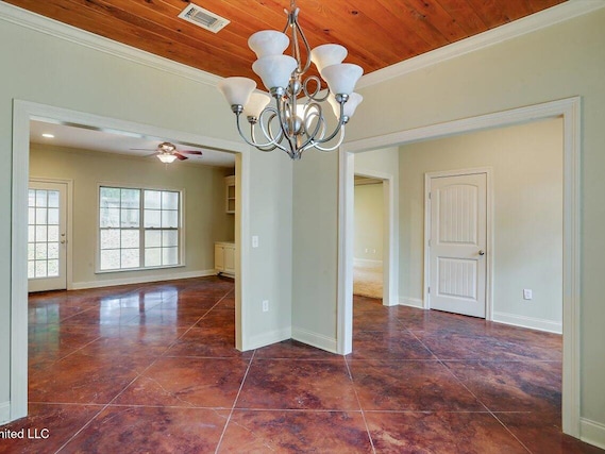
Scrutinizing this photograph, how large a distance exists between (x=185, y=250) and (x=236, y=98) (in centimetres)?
664

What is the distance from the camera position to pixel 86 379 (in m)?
2.76

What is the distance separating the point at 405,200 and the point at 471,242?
3.89 ft

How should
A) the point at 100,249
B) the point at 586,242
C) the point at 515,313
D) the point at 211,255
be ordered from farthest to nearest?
the point at 211,255 > the point at 100,249 > the point at 515,313 > the point at 586,242

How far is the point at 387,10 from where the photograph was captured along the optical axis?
212 cm

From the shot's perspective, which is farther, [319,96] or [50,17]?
[319,96]

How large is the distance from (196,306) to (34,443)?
327 centimetres

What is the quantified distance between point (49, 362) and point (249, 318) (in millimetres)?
1883

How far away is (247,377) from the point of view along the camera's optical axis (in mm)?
2818

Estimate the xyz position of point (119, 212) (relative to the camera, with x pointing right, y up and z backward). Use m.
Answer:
(-3.87, 0.32, -6.93)

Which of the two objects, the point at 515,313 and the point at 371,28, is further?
the point at 515,313

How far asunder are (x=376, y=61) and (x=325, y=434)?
2845mm

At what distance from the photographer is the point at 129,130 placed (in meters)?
2.59

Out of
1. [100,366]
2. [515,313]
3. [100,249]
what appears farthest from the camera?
[100,249]

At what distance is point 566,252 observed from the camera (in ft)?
6.89

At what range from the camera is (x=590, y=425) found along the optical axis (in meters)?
2.02

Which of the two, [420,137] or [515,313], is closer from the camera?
[420,137]

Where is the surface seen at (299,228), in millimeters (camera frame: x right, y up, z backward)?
(-38, -11, -3717)

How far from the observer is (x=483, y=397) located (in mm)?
2553

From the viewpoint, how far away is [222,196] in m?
8.42

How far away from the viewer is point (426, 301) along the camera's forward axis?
5.15 meters

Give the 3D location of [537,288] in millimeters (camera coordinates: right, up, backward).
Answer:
(2941, -771, -4189)

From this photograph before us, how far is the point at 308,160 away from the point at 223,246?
15.7 feet
